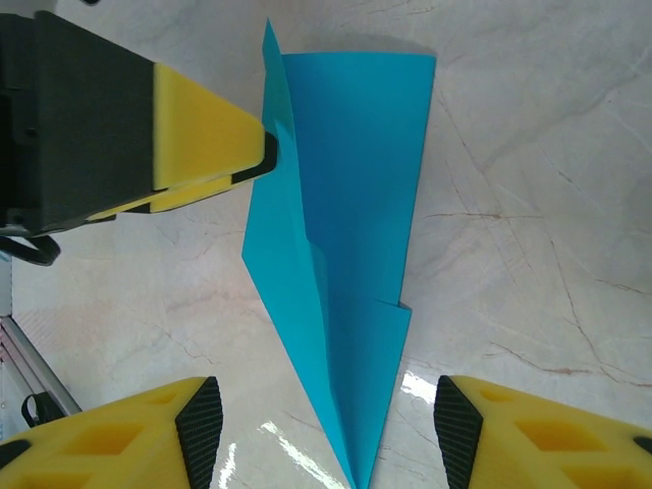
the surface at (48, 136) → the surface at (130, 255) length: 23 centimeters
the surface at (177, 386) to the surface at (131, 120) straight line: 7 centimeters
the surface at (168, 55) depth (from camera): 26 centimeters
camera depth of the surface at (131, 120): 11 centimeters
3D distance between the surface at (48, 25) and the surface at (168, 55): 18 centimeters
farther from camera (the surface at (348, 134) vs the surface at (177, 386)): the surface at (348, 134)
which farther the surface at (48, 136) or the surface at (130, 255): the surface at (130, 255)
